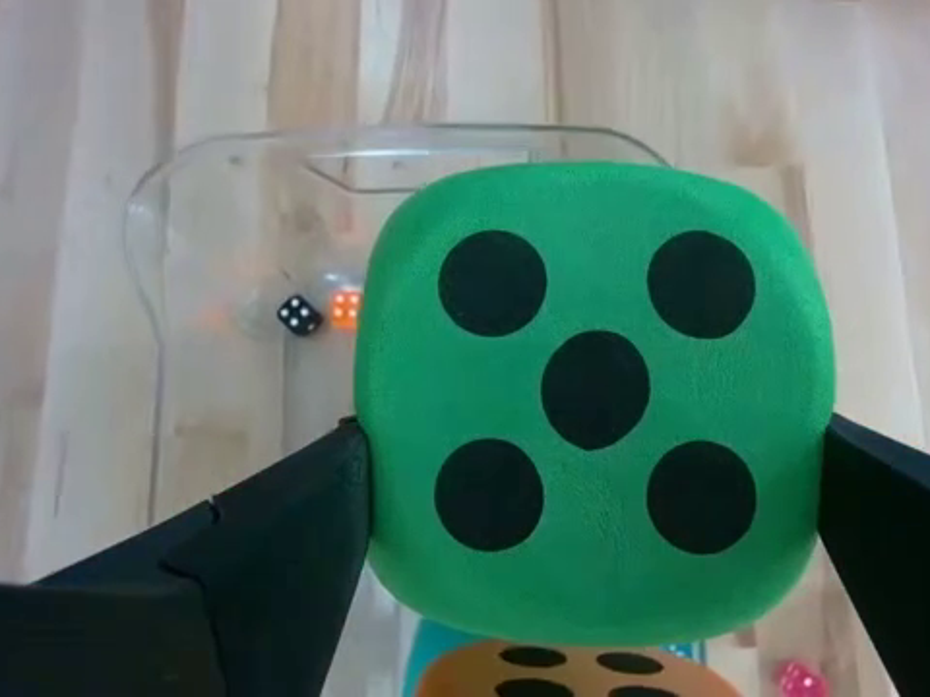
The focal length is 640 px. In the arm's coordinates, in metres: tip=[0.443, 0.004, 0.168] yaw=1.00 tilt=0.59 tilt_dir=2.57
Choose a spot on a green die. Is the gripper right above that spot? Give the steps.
Green die: at (595, 359)
Where the gripper would land: (605, 456)
Error right in the image: about -0.002 m
Error up in the image: about 0.014 m
Image right, in the arm's axes = (cos(yaw), sin(yaw)) = (cos(1.00), sin(1.00)) = (0.540, 0.841)
Image up, in the arm's axes = (-sin(yaw), cos(yaw)) = (-0.841, 0.540)
Move = error right * image right + error up * image up = -0.002 * (0.540, 0.841) + 0.014 * (-0.841, 0.540) = (-0.013, 0.006) m
Target = tip + move = (0.443, 0.004) + (-0.013, 0.006) = (0.430, 0.010) m
Length of the move = sqrt((-0.013)^2 + 0.006^2) = 0.014 m
Lined up (within 0.02 m)? 0.014 < 0.02, so yes
